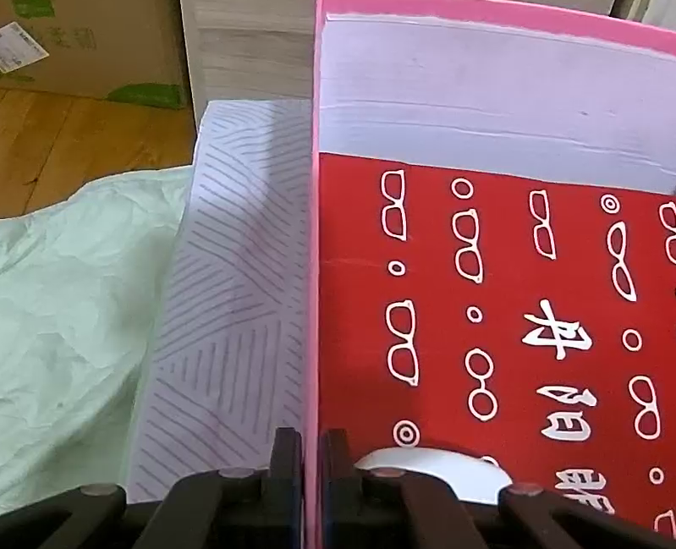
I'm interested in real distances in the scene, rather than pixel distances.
**Question:** Straight-line distance, the point at (x=368, y=140) to the point at (x=473, y=40)? No need to be exact.
**Answer:** About 7 centimeters.

**Question:** How far is the point at (x=473, y=40) from where the picture was taken? No need to be exact.
**Answer:** About 24 centimeters.

**Question:** Distance from the point at (x=29, y=407) to the point at (x=211, y=149)? No need to be exact.
**Answer:** About 39 centimeters.

